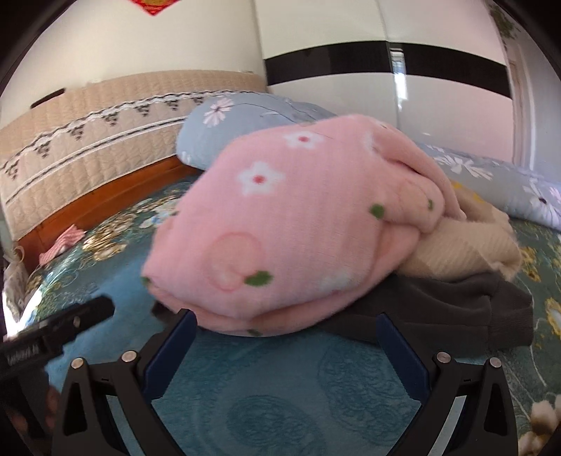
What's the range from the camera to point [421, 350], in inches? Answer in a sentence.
In camera coordinates, point [421, 350] has a depth of 2.6 in.
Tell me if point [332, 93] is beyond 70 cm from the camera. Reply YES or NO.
YES
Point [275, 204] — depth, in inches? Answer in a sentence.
The range from the camera to point [275, 204] is 5.4 in.
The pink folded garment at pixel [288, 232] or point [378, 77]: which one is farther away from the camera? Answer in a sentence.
As for the pink folded garment at pixel [288, 232] and point [378, 77], the farther away is point [378, 77].
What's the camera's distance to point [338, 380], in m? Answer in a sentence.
Point [338, 380] lies at roughly 0.135 m from the camera.
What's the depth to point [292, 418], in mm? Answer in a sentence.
Measured from the camera, point [292, 418] is 113 mm away.
